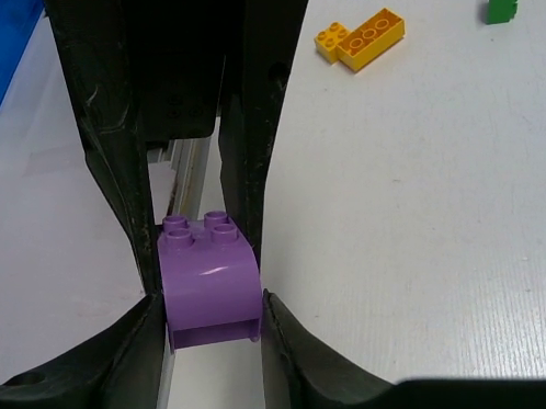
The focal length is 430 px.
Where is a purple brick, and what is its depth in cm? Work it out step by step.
Pixel: (212, 282)
Endpoints: (164, 283), (258, 273)
Size in the image = sqrt((258 - 164)^2 + (283 - 273)^2) = 95 px
Real size: about 3.1 cm
Distance from the camera = focal length * real size / size in the image = 430 * 3.1 / 95 = 14.0 cm
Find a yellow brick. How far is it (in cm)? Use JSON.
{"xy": [384, 29], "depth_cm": 44.1}
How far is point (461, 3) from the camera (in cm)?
44.1
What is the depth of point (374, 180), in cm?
40.1
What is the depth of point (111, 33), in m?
0.127
